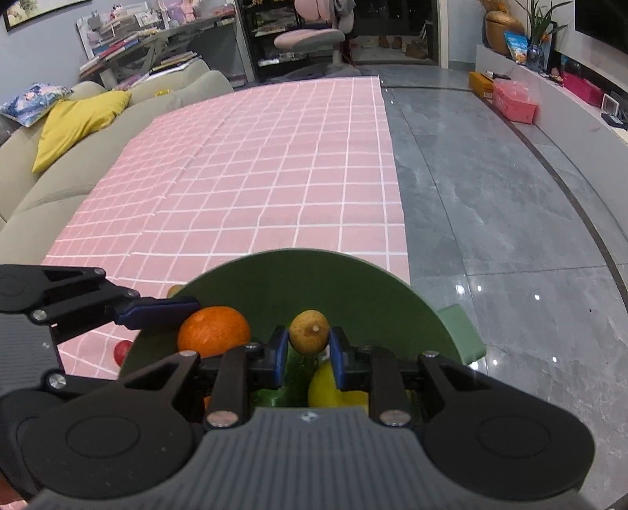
Find the green bowl and give the pixel.
Answer: (353,282)
Determine the distance from the spot at (124,221) to the small tan-yellow round fruit at (309,331).
Answer: 409 mm.
Please tell me the depth of the spot at (233,367) as seen from the camera.
Answer: 81 mm.
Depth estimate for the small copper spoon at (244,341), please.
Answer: I don't see the small copper spoon anywhere in the frame.
